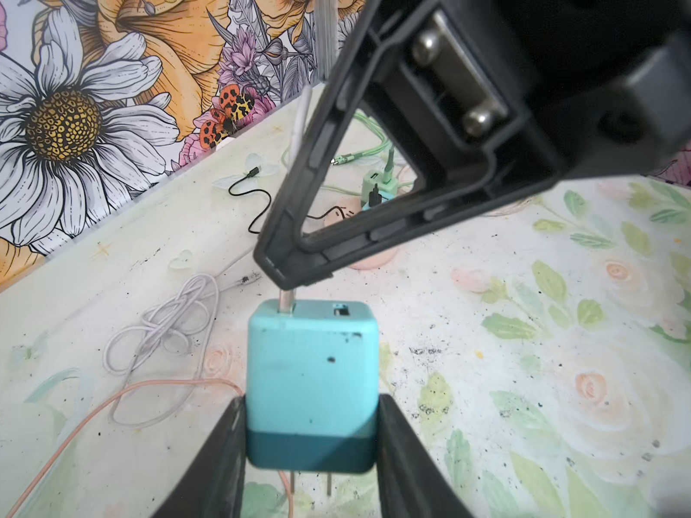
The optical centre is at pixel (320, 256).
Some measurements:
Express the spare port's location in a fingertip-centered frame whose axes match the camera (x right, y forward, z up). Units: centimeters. (1.0, 0.2, 3.3)
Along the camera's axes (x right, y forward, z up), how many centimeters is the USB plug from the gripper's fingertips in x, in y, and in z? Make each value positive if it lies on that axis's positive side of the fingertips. (-0.7, -0.2, 3.5)
